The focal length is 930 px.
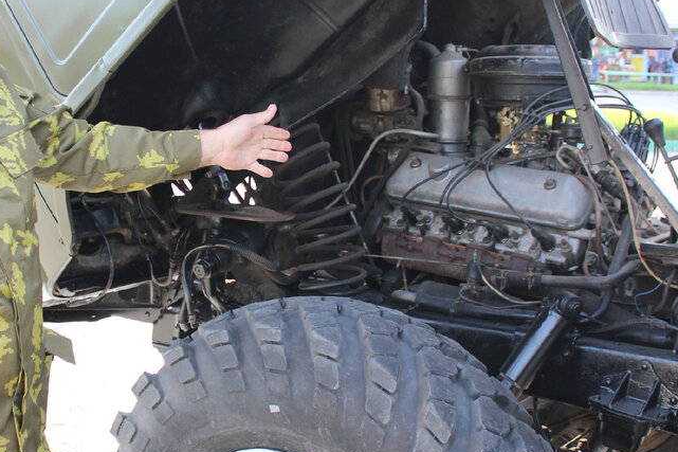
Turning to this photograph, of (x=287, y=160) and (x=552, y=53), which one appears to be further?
(x=552, y=53)

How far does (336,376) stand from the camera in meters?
2.21

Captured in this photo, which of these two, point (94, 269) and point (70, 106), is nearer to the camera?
point (70, 106)

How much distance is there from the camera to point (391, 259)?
11.2 feet

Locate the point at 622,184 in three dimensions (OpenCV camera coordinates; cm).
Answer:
(80, -12, 277)

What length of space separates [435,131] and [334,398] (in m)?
1.42

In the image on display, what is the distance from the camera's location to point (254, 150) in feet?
8.85

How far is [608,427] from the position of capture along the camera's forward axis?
2790mm

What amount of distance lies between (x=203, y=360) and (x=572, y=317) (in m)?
1.07

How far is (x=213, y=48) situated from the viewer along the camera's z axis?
300cm

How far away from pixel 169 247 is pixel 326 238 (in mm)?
570

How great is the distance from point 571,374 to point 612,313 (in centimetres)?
43

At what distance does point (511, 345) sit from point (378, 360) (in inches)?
28.9

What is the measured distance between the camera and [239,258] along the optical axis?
10.5 feet

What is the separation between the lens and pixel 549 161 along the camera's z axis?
3.24 meters

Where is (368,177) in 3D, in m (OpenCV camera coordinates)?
(0.11, -0.18, 3.51)

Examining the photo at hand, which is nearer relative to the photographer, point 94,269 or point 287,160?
point 287,160

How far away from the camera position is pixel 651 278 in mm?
3130

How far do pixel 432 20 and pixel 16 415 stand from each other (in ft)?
6.95

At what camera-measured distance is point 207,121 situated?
9.99 ft

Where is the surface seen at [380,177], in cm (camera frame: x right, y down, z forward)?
(15, -18, 344)
